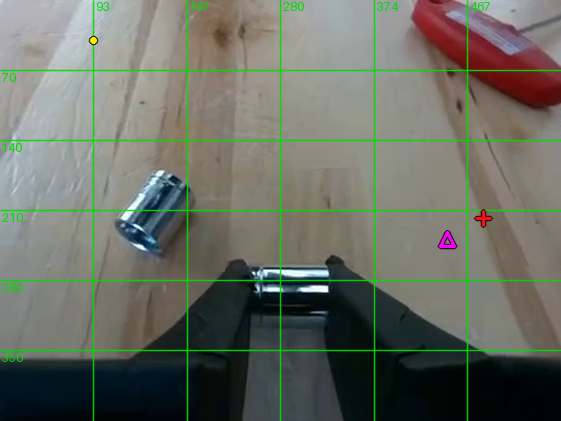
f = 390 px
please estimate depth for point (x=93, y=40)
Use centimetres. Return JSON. {"result_cm": 18.3}
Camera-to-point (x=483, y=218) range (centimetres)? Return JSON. {"result_cm": 12.7}
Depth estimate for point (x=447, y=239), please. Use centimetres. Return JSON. {"result_cm": 12.3}
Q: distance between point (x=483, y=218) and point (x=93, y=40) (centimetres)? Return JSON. {"result_cm": 18.6}
